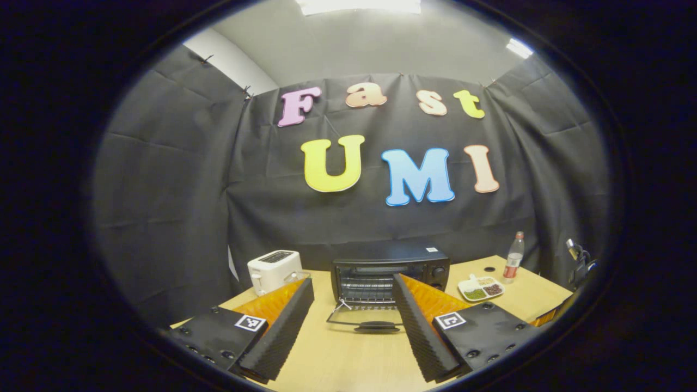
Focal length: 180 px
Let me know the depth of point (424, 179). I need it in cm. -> approx. 84.2 cm
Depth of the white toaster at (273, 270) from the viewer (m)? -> approx. 0.517 m
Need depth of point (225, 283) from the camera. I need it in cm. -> approx. 69.3 cm
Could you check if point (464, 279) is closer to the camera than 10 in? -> no
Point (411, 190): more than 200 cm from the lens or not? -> no
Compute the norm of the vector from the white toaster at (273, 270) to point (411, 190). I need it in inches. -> approx. 29.4 in
